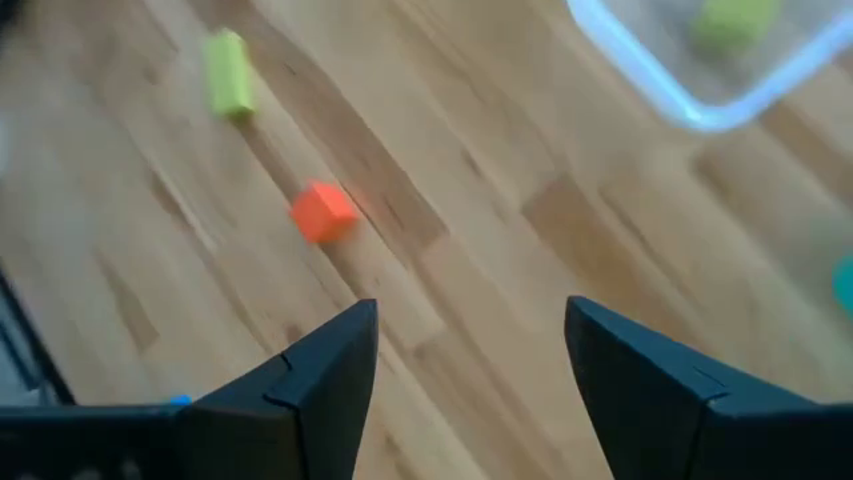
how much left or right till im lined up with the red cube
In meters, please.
0.09 m to the left
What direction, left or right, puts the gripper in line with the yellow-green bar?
Left
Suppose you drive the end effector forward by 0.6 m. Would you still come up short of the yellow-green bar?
Nope
